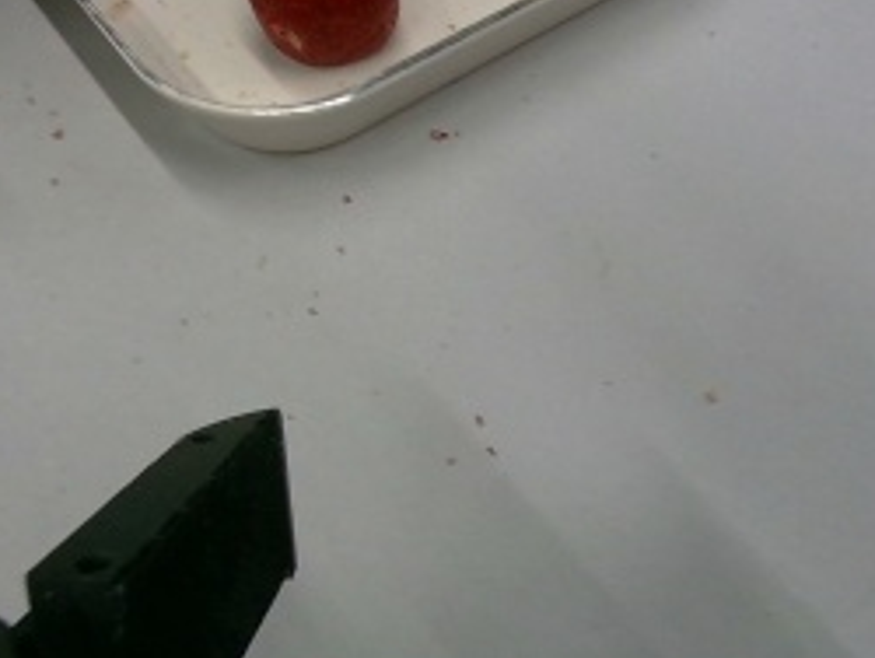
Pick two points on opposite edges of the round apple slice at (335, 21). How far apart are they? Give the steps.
Real size ≈ 2.8 cm
Edges: (257, 21), (397, 21)
Size in pixels = 397 − 257 = 140 px
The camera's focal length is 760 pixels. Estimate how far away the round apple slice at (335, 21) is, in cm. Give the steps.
Distance from the camera = focal length × real size / size in pixels = 760 × 2.8 / 140 = 15.2 cm
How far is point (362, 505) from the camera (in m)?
0.131
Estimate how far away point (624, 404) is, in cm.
14.3
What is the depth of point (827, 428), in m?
0.145
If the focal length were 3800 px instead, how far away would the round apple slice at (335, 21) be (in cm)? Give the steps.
Distance from the camera = focal length × real size / size in pixels = 3800 × 2.8 / 140 = 76.0 cm
